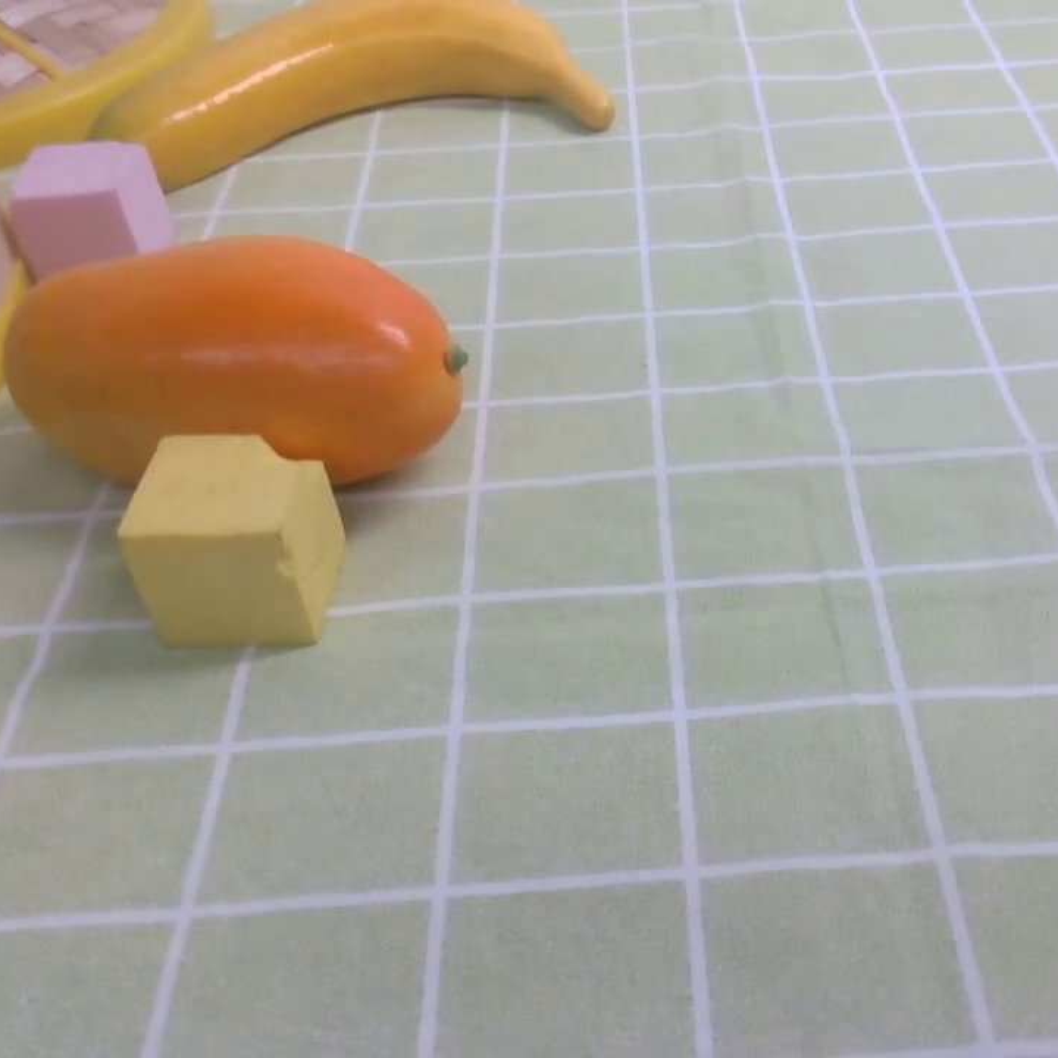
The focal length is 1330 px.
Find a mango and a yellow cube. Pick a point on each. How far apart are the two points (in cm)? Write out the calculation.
Mango: at (232, 353), depth: about 31.7 cm
Yellow cube: at (232, 541), depth: about 29.4 cm
Difference across the image: about 4.6 cm
Depth difference = 31.7 - 29.4 = 2.3 cm
Straight-line distance = sqrt(difference across the image^2 + depth difference^2) = sqrt(4.6^2 + 2.3^2) = 5.1 cm
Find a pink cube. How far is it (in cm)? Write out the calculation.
Pixel: (90, 207)
Edges: (12, 221), (159, 183)
Span in pixels = sqrt((159 - 12)^2 + (221 - 183)^2) = 152 px
Actual span: about 4.6 cm
Depth = focal length * actual span / span in pixels = 1330 * 4.6 / 152 = 40.2 cm
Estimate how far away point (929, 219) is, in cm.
44.2
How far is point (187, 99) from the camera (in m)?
0.472
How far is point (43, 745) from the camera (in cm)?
29.9
